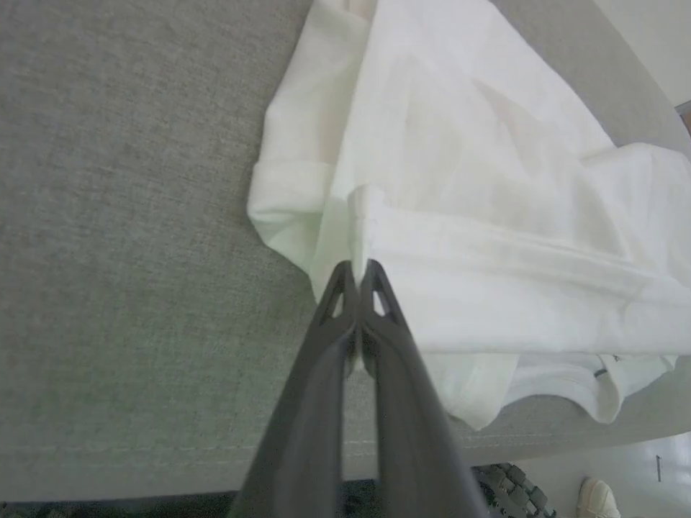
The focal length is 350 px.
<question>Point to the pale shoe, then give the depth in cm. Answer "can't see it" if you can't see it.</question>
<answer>(x=595, y=498), 91.7 centimetres</answer>
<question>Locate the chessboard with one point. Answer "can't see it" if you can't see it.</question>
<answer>can't see it</answer>
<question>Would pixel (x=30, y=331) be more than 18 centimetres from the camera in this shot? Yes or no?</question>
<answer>no</answer>
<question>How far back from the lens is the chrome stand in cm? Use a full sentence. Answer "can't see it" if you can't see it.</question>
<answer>can't see it</answer>
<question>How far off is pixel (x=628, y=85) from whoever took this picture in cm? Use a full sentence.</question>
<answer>Measured from the camera, pixel (x=628, y=85) is 35.0 centimetres away.</answer>
